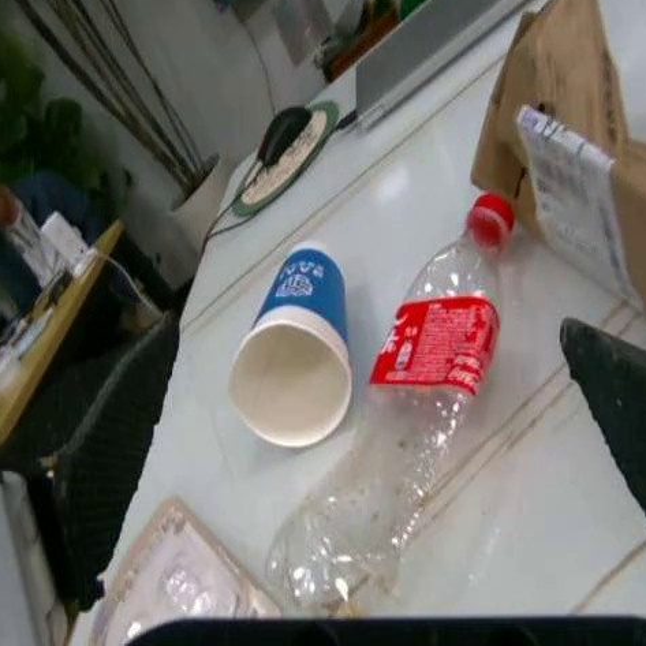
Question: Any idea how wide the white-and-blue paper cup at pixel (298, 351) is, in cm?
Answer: 7cm or so.

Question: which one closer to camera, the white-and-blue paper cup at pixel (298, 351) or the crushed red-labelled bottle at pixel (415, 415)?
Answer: The crushed red-labelled bottle, I think.

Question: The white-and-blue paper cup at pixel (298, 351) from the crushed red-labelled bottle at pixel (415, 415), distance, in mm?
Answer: 109mm or so.

